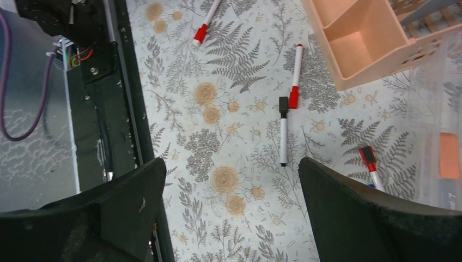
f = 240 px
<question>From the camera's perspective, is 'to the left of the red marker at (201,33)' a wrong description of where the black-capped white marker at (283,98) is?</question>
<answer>yes</answer>
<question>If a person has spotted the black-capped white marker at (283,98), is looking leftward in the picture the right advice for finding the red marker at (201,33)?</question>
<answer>yes</answer>
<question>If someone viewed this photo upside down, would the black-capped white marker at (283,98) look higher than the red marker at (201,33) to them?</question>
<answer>yes</answer>
